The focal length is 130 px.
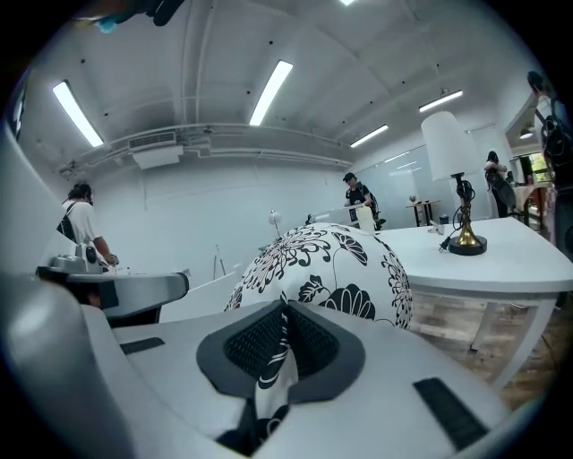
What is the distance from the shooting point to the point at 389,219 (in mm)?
4106

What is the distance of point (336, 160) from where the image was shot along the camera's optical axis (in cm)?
417.0

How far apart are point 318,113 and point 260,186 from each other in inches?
103.68

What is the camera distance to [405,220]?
3621mm

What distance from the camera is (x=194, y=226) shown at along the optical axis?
2.51 meters

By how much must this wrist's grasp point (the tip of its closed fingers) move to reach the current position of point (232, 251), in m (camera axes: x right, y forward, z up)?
(-1.210, 2.749, -0.348)

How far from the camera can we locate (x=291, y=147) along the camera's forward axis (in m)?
3.53

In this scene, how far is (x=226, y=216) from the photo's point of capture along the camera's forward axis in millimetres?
2848

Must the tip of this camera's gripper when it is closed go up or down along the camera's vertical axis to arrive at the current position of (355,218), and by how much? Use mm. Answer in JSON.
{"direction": "up", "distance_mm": 249}

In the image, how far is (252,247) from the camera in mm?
3081

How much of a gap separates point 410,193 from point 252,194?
4.75 m

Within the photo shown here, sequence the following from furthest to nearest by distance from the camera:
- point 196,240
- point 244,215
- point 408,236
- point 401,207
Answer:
point 401,207 → point 244,215 → point 196,240 → point 408,236

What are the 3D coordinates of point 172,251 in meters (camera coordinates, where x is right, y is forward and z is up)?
(-2.342, 2.254, -0.369)

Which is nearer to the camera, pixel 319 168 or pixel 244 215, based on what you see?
pixel 244 215

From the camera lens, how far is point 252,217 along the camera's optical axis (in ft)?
10.25

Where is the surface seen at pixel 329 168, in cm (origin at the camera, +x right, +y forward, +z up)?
(160.0, 466.9, 241.7)

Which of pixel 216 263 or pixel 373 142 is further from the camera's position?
pixel 373 142

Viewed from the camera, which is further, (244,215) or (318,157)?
(318,157)

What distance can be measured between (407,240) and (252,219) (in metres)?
2.99

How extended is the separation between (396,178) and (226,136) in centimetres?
513.9

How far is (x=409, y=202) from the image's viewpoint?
337.9 centimetres

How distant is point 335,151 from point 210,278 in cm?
565.6

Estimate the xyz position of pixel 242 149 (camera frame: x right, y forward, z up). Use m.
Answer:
(-0.943, 2.483, 1.758)

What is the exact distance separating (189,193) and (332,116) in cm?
434.5

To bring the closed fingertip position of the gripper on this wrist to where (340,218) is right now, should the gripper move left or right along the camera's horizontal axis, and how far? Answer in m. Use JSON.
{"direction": "right", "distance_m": 0.646}

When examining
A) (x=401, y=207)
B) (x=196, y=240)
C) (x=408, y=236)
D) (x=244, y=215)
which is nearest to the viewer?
(x=408, y=236)

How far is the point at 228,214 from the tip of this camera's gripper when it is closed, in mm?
3088
